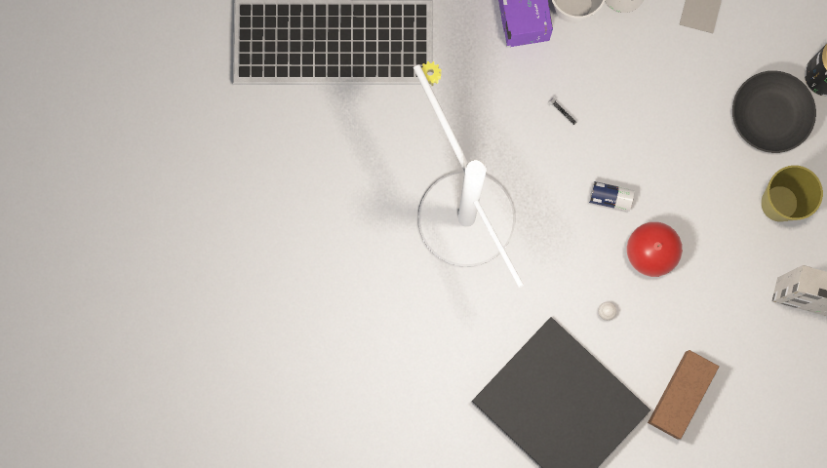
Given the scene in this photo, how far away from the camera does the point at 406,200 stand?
2.49 metres

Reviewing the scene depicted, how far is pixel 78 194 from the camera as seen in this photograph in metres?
2.50

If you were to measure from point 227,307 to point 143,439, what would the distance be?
9.00 inches

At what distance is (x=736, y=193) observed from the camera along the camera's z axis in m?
2.49

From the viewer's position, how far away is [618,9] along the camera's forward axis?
2510mm

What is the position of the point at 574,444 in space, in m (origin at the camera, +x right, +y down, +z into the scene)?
(0.235, 0.305, 2.421)

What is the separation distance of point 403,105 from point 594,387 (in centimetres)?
50.9

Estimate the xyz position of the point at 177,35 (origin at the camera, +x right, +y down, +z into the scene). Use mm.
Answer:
(-357, -301, 2529)

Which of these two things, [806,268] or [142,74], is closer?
[806,268]

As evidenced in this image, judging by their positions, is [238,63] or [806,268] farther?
[238,63]

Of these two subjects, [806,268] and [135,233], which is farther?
[135,233]

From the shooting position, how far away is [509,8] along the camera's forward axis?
8.056 feet

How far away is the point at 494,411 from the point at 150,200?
60.3cm

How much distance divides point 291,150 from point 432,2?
1.017 ft

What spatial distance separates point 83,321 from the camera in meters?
2.47

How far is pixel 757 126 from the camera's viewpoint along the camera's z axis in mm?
2500

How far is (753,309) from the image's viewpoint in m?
2.47

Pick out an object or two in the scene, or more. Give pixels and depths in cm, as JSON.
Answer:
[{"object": "keyboard", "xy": [331, 41], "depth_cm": 250.8}, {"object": "box", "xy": [683, 394], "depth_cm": 241.3}]
